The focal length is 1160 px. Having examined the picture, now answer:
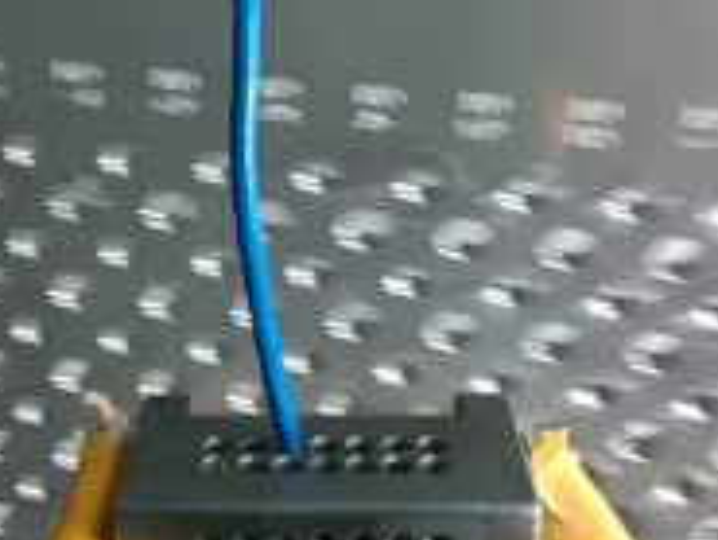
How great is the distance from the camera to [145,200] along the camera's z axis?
235 millimetres

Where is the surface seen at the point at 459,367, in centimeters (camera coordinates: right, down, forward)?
(2.1, 2.0, 23.9)

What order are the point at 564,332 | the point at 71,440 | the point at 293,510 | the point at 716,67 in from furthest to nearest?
the point at 71,440, the point at 564,332, the point at 716,67, the point at 293,510

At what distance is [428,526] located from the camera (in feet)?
0.371

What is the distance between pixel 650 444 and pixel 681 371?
1.8 centimetres

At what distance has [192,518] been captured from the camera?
113mm

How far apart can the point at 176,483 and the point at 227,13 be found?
0.125 meters

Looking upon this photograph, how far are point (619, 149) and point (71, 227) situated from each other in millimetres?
110

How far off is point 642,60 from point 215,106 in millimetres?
80

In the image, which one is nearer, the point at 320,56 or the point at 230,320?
the point at 320,56

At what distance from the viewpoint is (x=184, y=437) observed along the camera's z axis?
0.123 metres

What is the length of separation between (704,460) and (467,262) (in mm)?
64

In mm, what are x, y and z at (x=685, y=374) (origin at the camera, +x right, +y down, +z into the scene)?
(64, 21, 234)

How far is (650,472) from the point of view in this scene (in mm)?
242

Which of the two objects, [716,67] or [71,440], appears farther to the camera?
[71,440]

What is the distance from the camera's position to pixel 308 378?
0.803 ft

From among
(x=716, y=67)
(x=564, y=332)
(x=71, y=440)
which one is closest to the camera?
(x=716, y=67)

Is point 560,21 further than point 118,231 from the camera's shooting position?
No

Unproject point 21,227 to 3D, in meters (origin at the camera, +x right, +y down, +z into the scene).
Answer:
(-0.070, -0.009, 0.241)

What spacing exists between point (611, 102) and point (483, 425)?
108 millimetres

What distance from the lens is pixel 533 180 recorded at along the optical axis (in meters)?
0.224

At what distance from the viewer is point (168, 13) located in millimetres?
221

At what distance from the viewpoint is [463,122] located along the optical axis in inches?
8.73
